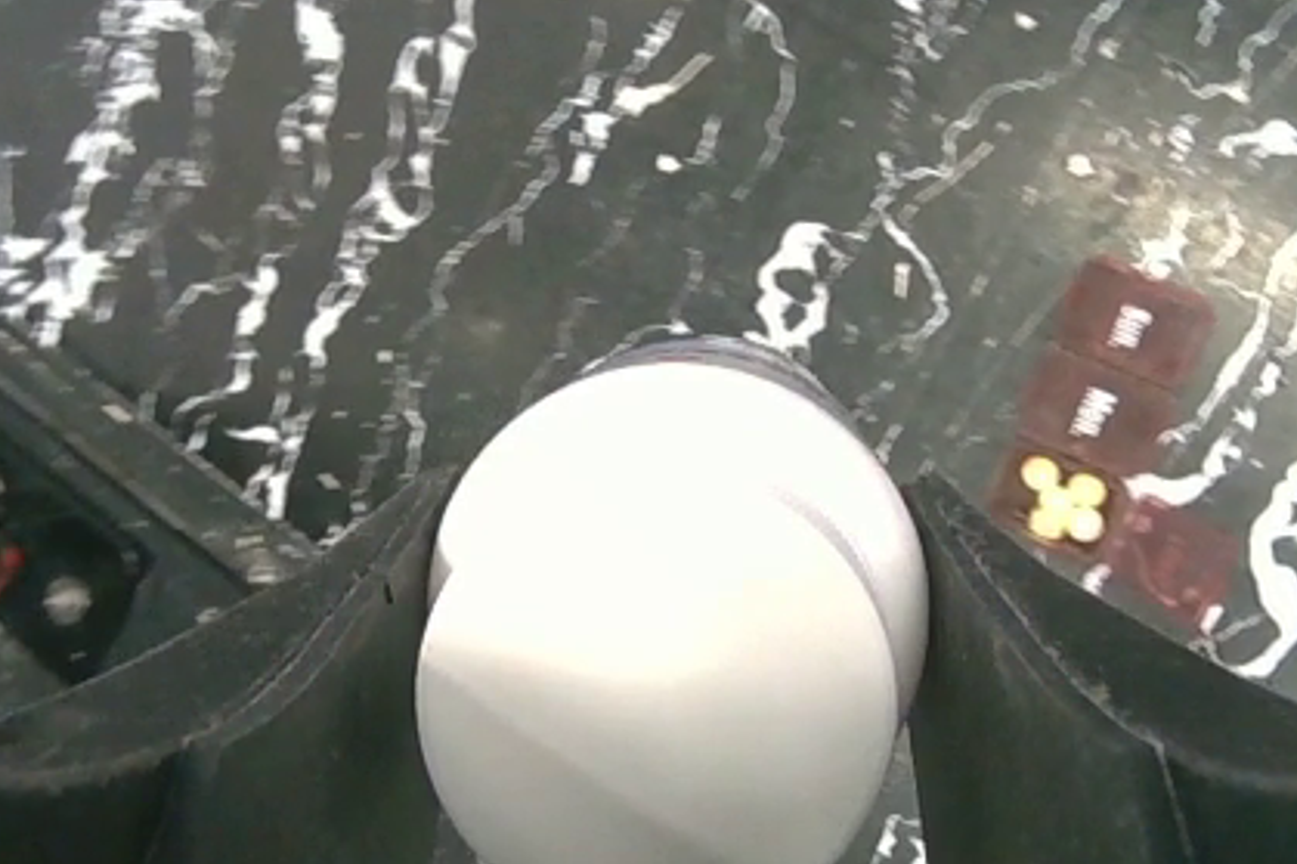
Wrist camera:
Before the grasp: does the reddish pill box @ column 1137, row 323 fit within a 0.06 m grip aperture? Yes
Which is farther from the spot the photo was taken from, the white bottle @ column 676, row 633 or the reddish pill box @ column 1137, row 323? The reddish pill box
